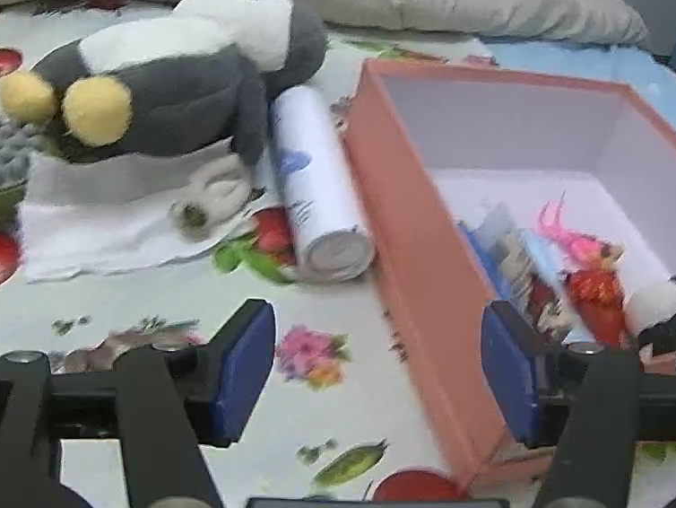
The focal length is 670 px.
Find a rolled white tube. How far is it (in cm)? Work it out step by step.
Pixel: (319, 189)
Endpoints: (278, 196), (352, 175)
Size in the image = √((352 - 278)² + (196 - 175)²) = 77 px
Real size ≈ 6.3 cm
Distance = focal length · real size / size in the image = 670 · 6.3 / 77 = 54.8 cm
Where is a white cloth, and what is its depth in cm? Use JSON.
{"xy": [104, 225], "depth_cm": 48.1}
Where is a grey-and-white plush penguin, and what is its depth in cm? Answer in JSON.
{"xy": [185, 82], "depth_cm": 48.9}
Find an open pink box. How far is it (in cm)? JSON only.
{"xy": [418, 243], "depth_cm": 46.3}
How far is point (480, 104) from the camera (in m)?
0.64
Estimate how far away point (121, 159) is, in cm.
51.1
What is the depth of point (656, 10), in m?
2.35
